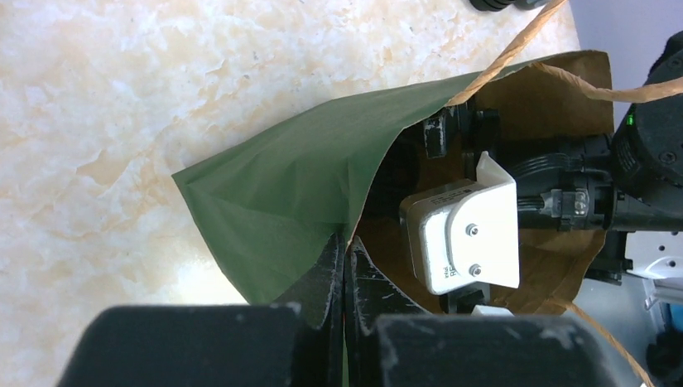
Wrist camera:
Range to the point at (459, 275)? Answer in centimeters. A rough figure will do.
It's about 16 centimeters away.

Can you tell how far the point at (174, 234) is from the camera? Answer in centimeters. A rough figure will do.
Roughly 36 centimeters.

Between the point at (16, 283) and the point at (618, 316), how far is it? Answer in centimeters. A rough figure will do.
Looks like 91 centimeters.

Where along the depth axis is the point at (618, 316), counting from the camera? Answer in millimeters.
That's 682 millimeters.

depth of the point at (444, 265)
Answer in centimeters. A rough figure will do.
Its depth is about 15 centimeters.

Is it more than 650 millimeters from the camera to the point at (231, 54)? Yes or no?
no

